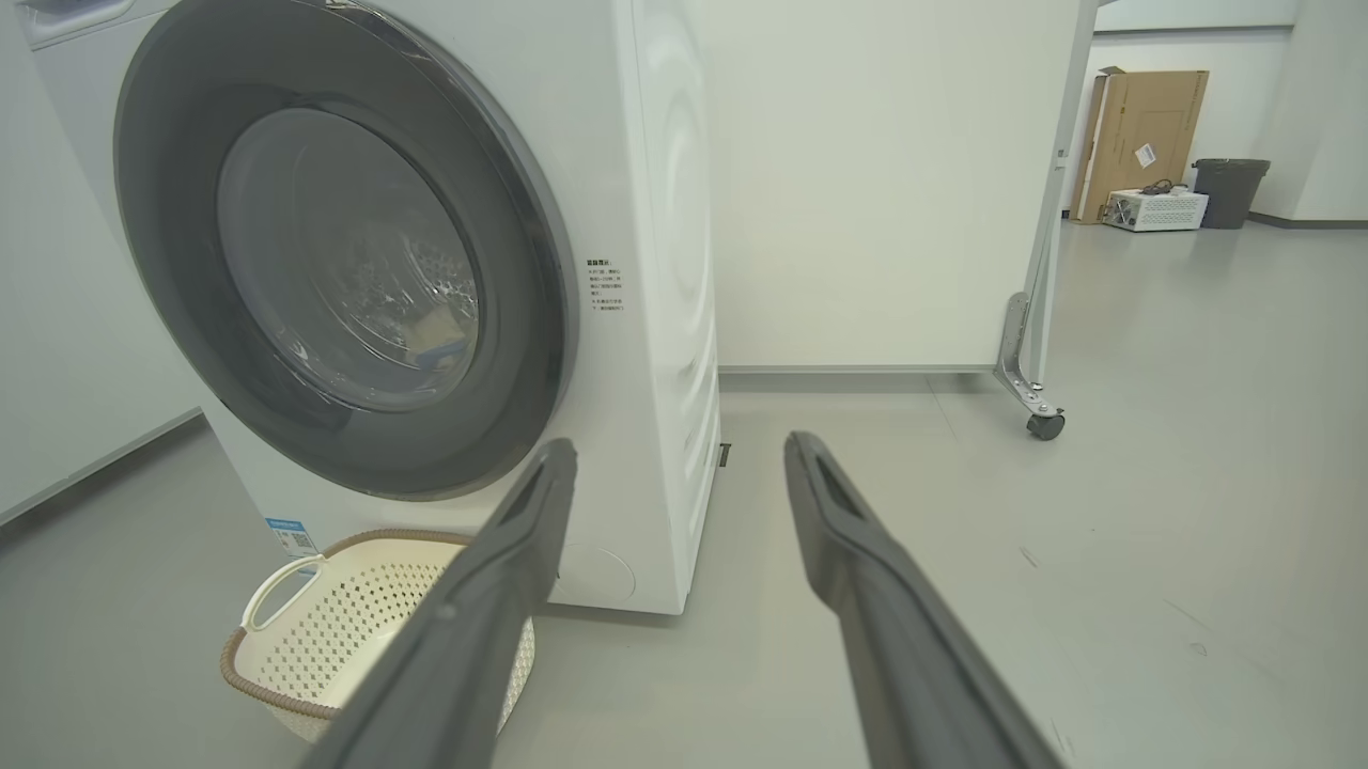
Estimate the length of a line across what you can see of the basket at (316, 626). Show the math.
Real size: about 22.5 cm
Opposite edges: (259, 701), (391, 530)
Apparent size = sqrt((391 - 259)^2 + (701 - 530)^2) = 216 px
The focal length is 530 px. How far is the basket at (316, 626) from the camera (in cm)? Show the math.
Distance = focal length * real size / apparent size = 530 * 22.5 / 216 = 55.2 cm
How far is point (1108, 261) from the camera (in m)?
2.033
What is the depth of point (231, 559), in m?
0.857
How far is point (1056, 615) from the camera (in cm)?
64.3
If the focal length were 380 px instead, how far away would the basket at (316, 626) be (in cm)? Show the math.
Distance = focal length * real size / apparent size = 380 * 22.5 / 216 = 39.6 cm
